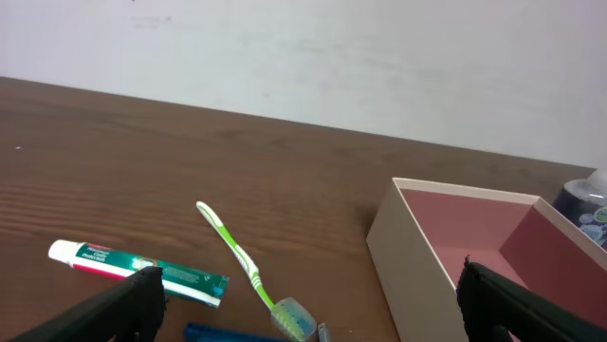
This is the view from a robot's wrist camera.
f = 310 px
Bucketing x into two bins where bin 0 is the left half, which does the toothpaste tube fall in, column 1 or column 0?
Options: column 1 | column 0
column 0
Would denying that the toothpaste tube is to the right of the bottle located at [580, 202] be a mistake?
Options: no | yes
no
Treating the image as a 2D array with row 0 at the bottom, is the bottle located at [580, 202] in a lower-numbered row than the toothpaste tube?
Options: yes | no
no
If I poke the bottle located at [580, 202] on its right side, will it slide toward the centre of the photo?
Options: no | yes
yes
